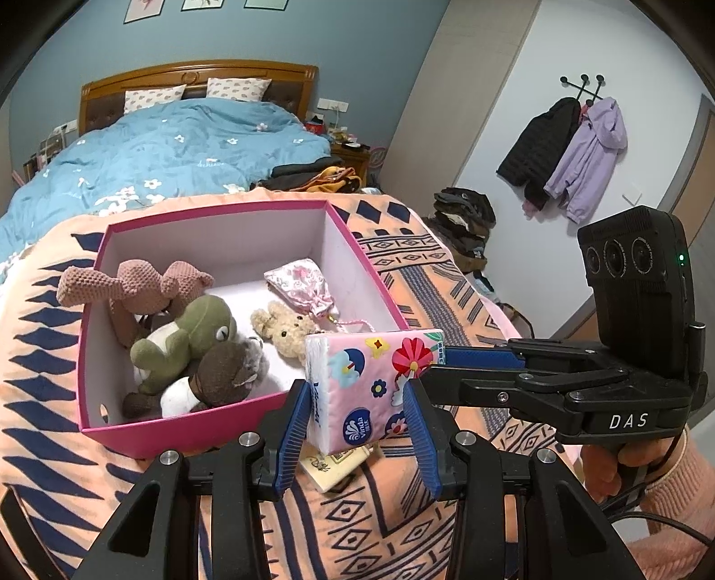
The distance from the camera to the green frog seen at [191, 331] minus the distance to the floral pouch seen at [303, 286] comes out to -110 mm.
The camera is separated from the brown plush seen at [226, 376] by 209 mm.
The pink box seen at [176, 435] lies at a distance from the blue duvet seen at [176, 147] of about 1153 mm.
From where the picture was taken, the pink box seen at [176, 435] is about 156 mm away.
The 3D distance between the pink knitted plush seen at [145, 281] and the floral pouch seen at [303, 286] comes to 188 mm.
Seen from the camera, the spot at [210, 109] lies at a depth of 1174 mm.
